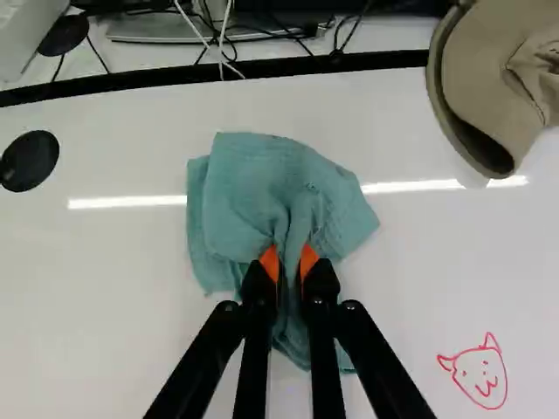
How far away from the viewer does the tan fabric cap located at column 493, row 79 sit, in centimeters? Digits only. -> 26.5
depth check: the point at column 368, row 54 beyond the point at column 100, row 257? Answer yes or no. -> Yes
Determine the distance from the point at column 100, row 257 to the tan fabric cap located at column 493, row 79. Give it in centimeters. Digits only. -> 54.0
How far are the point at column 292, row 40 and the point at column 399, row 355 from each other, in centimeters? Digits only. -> 42.1
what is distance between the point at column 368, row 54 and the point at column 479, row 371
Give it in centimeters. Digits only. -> 41.1
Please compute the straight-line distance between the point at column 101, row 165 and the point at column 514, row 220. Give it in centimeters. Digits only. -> 51.5
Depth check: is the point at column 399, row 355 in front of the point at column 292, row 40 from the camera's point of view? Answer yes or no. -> Yes
